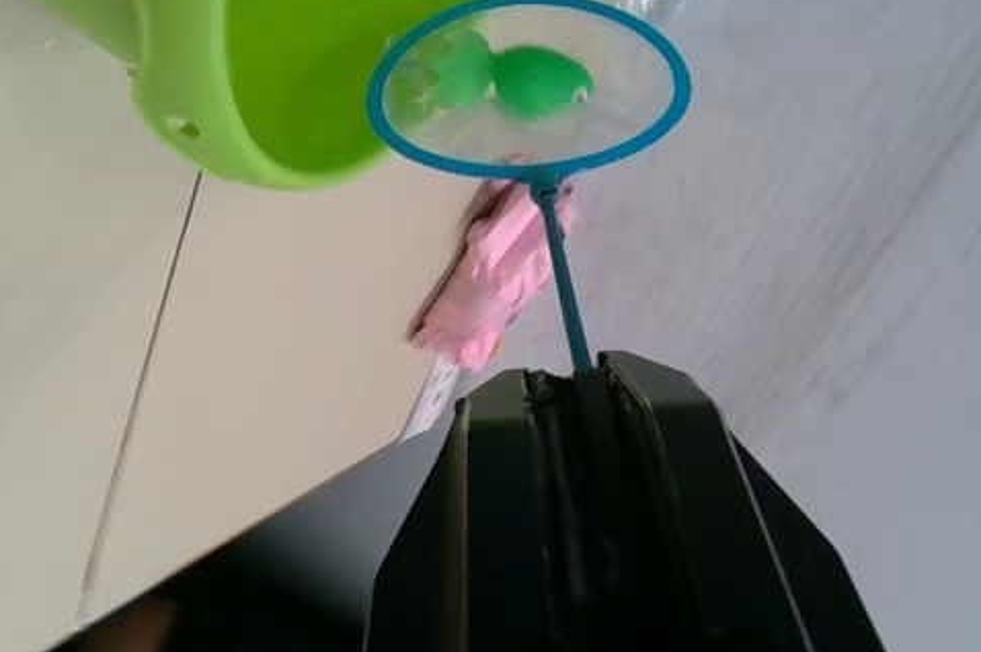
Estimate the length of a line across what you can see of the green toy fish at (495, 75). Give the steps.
Real size ≈ 4.9 cm
Edges: (393, 74), (590, 77)
Apparent size = √((590 − 393)² + (77 − 74)²) = 197 px
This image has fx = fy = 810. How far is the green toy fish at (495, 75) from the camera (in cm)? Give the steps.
Depth = focal length × real size ÷ apparent size = 810 × 4.9 ÷ 197 = 20.1 cm
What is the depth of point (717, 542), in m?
0.06
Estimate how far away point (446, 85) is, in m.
0.20
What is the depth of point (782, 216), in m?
0.67
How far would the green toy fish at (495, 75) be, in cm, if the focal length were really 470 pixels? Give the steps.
Depth = focal length × real size ÷ apparent size = 470 × 4.9 ÷ 197 = 11.7 cm
